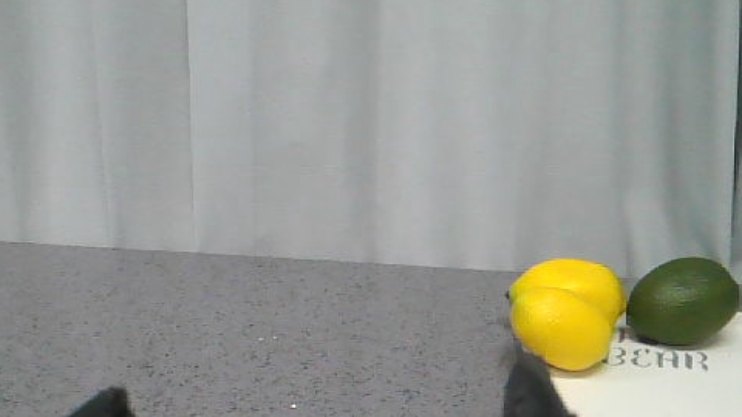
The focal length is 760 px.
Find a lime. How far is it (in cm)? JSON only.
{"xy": [684, 298], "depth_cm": 57.7}
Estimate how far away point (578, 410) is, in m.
0.520
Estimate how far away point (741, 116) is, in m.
0.676
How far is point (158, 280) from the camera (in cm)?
70.9
